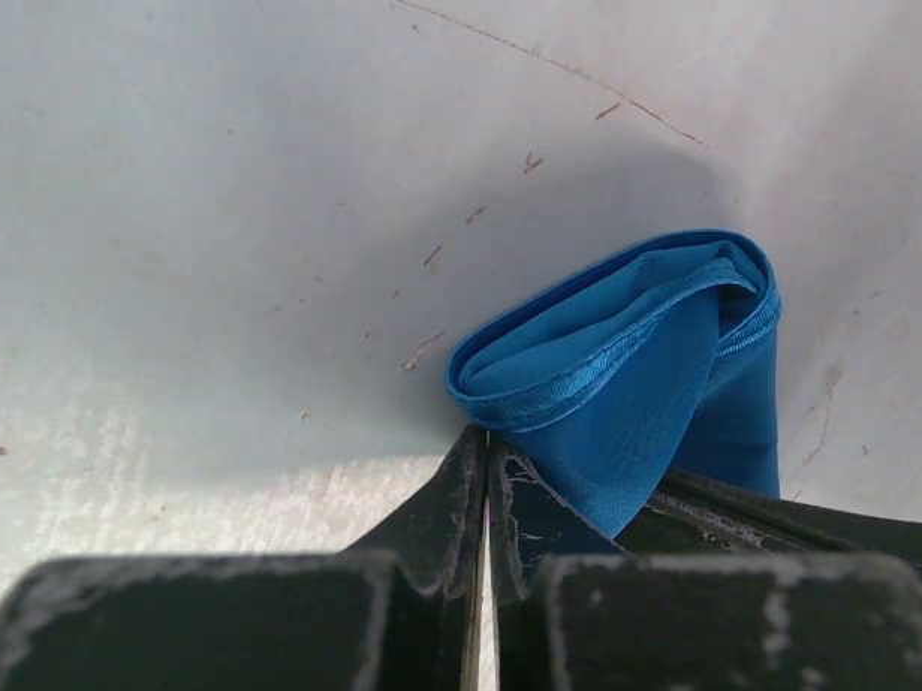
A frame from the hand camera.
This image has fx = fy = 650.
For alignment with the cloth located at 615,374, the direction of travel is right.
